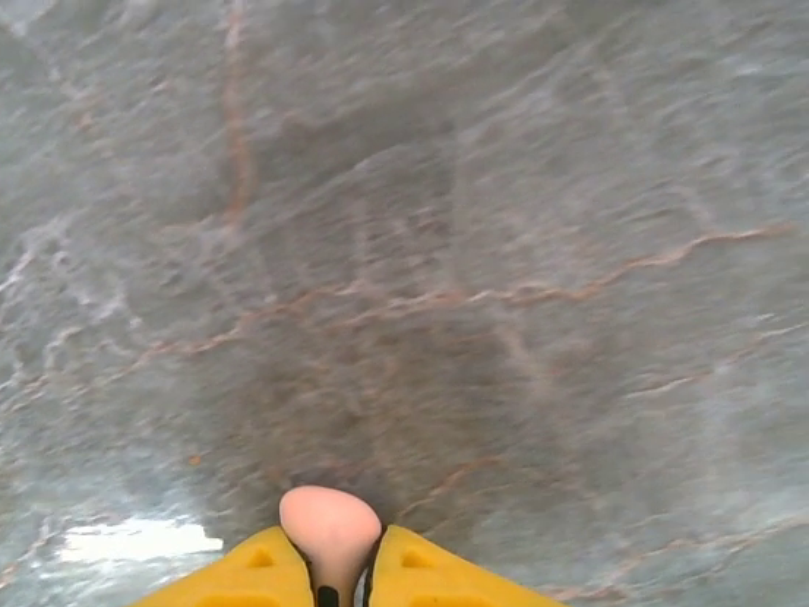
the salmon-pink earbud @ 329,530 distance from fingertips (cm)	0.7
